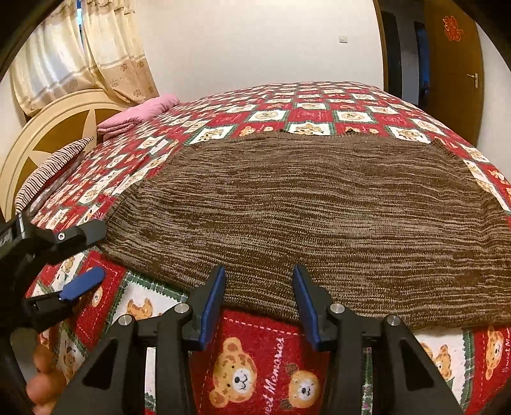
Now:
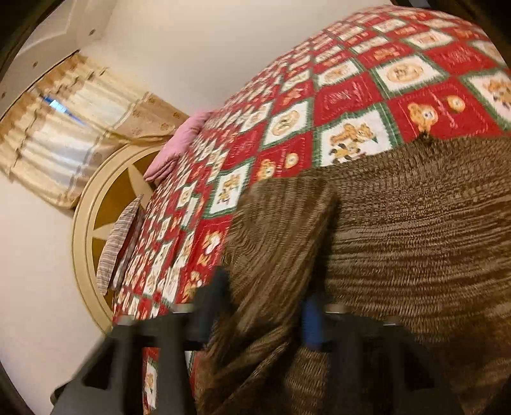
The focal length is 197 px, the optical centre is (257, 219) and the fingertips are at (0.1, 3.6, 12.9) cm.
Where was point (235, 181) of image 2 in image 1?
[219, 131]
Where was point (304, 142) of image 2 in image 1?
[278, 124]
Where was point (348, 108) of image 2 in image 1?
[311, 119]
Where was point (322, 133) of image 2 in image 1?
[291, 124]
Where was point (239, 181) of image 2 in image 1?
[222, 132]
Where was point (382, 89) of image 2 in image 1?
[335, 118]
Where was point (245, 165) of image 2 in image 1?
[229, 126]
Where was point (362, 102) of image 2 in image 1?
[321, 119]
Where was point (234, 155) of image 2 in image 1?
[218, 121]
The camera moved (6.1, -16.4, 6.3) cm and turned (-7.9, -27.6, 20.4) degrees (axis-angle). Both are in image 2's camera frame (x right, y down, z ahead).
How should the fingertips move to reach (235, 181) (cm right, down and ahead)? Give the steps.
Same point in image 1: (219, 131)
Lens distortion: too large to triangulate
Depth ~ 28.9 cm
Right of the camera = (x - centre x) * depth / focal length = (235 - 257) * 28.9 / 197 = -3.2 cm
Down from the camera = (y - centre y) * depth / focal length = (181 - 219) * 28.9 / 197 = -5.6 cm
From the fingertips = (right, down, depth) - fingertips = (-3.2, -5.6, 28.9) - (0.1, 3.6, 12.9) = (-3.3, -9.2, 16.0) cm
Would the fingertips close on that exact spot? no
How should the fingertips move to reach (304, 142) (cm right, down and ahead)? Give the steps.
Same point in image 1: (278, 124)
Lens distortion: too large to triangulate
Depth ~ 20.8 cm
Right of the camera ~ 5.4 cm
Down from the camera ~ -8.8 cm
From the fingertips = (right, down, depth) - fingertips = (5.4, -8.8, 20.8) - (0.1, 3.6, 12.9) = (5.3, -12.4, 7.9) cm
Would the fingertips close on that exact spot? no
